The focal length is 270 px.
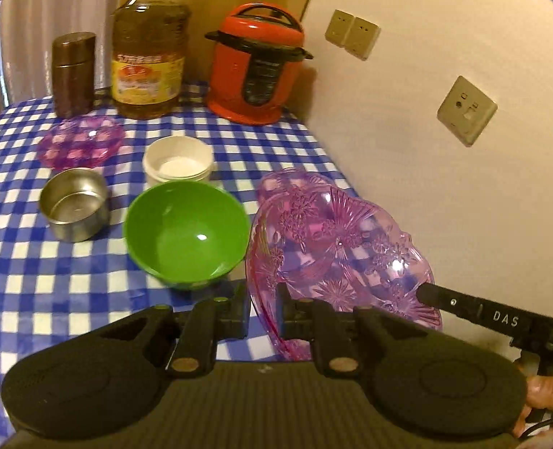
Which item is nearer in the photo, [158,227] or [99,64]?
[158,227]

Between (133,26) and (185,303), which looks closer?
(185,303)

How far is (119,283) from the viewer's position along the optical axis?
0.976 ft

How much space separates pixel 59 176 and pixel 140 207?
177 millimetres

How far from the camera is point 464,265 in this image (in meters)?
0.37

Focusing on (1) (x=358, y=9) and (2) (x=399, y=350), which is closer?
(2) (x=399, y=350)

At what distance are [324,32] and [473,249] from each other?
62.0 cm

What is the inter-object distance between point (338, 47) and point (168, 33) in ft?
1.30

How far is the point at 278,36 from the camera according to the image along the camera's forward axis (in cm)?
47.4

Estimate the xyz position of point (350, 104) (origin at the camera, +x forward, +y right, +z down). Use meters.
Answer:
(0.558, 0.171, -0.273)

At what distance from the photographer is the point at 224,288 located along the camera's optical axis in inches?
13.53

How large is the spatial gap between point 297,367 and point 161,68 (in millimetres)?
577

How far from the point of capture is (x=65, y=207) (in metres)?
0.33

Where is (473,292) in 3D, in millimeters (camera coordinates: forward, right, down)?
(357, 335, 115)

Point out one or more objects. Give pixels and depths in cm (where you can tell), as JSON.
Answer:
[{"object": "pink plate", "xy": [340, 246]}, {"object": "blue checked desk", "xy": [37, 283], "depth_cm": 24.5}]

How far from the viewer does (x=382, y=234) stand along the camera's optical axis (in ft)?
0.77

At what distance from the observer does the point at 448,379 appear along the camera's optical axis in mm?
48

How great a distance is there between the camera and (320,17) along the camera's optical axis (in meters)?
0.57
